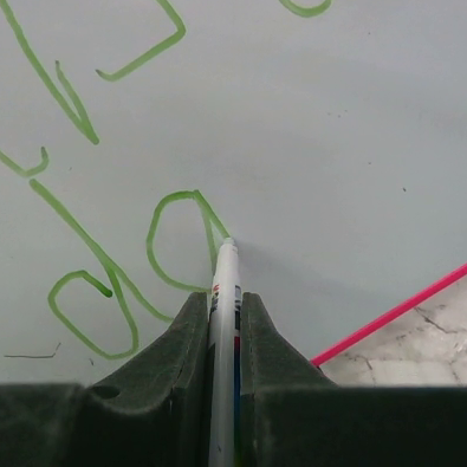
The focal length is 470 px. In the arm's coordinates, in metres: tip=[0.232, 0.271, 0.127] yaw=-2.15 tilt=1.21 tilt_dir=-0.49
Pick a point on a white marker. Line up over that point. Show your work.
White marker: pixel (227, 294)
Going straight down, the gripper lands at: (229, 306)
Gap right in the image ≈ 0.001 m
Gap up in the image ≈ 0.002 m
Image right, in the arm's axes = (cos(yaw), sin(yaw)) = (cos(-2.15), sin(-2.15)) = (-0.547, -0.837)
Image up, in the arm's axes = (-sin(yaw), cos(yaw)) = (0.837, -0.547)
Move = gap right × image right + gap up × image up = 0.001 × (-0.547, -0.837) + 0.002 × (0.837, -0.547) = (0.001, -0.002) m
Goal = tip + move = (0.232, 0.271) + (0.001, -0.002) = (0.233, 0.269) m
Distance to move = √(0.001² + (-0.002)²) = 0.002 m
Lined up before the move (within 0.02 m)? 0.002 < 0.02, so yes
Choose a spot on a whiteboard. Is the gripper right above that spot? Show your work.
Whiteboard: pixel (83, 118)
Going straight down, the gripper lands at: (229, 306)
Gap right in the image ≈ -0.046 m
Gap up in the image ≈ 0.063 m
Image right, in the arm's axes = (cos(yaw), sin(yaw)) = (cos(-2.15), sin(-2.15)) = (-0.547, -0.837)
Image up, in the arm's axes = (-sin(yaw), cos(yaw)) = (0.837, -0.547)
Move = gap right × image right + gap up × image up = -0.046 × (-0.547, -0.837) + 0.063 × (0.837, -0.547) = (0.078, 0.004) m
Goal = tip + move = (0.232, 0.271) + (0.078, 0.004) = (0.310, 0.275) m
Distance to move = √(0.078² + 0.004²) = 0.078 m
Lined up (within 0.02 m)? 0.078 ≥ 0.02, so no
